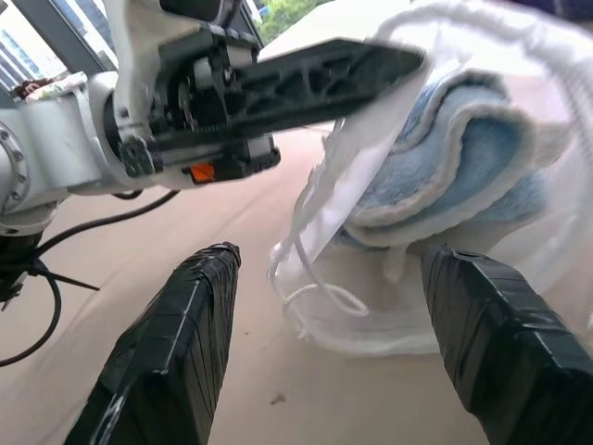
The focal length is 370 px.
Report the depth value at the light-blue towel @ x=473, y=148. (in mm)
140 mm.
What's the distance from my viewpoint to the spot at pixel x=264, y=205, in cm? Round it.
Around 31 cm.
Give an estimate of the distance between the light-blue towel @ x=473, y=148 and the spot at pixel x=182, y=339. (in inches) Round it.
That's roughly 5 in.
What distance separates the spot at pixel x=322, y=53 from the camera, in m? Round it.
That's 0.12 m.
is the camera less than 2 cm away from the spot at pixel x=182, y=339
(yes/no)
no
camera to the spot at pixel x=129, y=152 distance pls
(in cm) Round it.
Roughly 14 cm.
